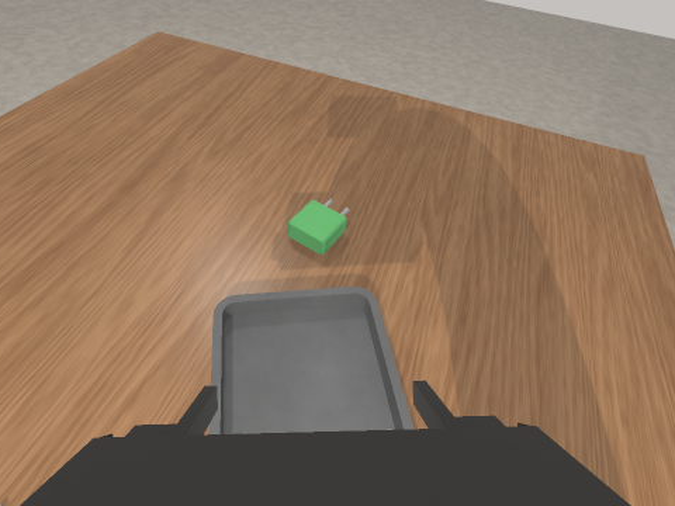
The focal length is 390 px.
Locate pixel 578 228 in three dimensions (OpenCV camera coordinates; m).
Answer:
(0.249, -0.025, 0.415)

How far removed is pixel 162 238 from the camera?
0.339 metres

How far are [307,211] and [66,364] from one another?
0.717ft

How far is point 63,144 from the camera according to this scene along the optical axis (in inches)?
16.04

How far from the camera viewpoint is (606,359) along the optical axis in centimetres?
31.5

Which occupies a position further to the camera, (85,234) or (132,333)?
(85,234)

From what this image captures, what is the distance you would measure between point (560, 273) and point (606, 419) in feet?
0.435

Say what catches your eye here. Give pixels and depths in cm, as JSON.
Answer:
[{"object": "charger", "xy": [318, 226], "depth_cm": 34.1}, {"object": "tray", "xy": [304, 364], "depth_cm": 27.6}]

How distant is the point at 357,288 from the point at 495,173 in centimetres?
26.1

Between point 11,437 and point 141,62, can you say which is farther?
point 141,62

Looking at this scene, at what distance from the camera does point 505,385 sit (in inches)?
11.39

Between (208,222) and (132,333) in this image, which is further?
(208,222)

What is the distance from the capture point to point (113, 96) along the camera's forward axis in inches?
18.88

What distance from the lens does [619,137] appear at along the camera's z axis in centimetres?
231.9

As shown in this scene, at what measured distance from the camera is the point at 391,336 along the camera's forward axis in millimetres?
304

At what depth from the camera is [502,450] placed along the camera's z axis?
7.9 centimetres

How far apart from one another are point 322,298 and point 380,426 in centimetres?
9.9

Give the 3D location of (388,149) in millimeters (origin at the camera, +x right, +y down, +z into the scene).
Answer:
(61, -125, 470)
